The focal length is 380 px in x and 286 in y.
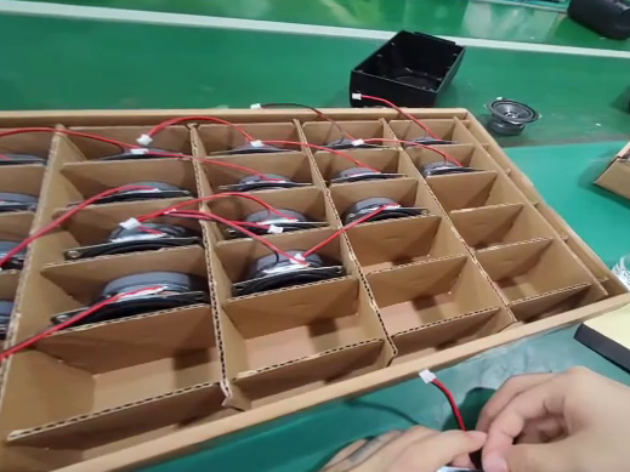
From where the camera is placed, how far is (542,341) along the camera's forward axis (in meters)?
0.248

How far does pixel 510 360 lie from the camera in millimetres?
240

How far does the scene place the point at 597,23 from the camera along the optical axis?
2.807 ft

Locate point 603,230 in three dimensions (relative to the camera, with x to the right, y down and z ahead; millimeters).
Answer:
(305, -8, 335)

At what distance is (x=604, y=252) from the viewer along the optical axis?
12.71 inches

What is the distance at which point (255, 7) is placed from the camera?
1433mm

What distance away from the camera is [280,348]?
26.5cm

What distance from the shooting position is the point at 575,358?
0.234 meters

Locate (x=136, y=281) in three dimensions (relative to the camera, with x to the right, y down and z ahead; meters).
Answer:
(-0.091, 0.033, 0.259)

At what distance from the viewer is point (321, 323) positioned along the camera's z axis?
0.889 ft

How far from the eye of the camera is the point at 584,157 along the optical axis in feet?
1.367

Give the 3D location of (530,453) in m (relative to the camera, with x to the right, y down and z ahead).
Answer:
(0.096, 0.135, 0.154)
